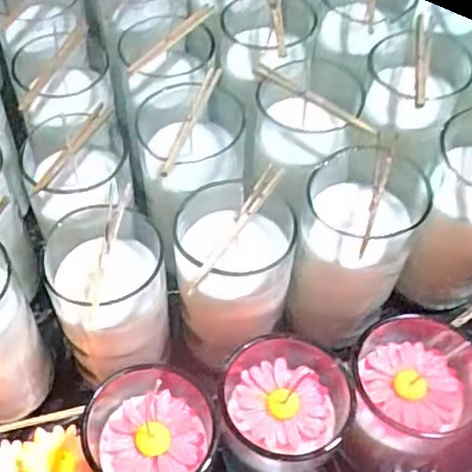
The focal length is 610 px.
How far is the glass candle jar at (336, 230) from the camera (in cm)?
39.1
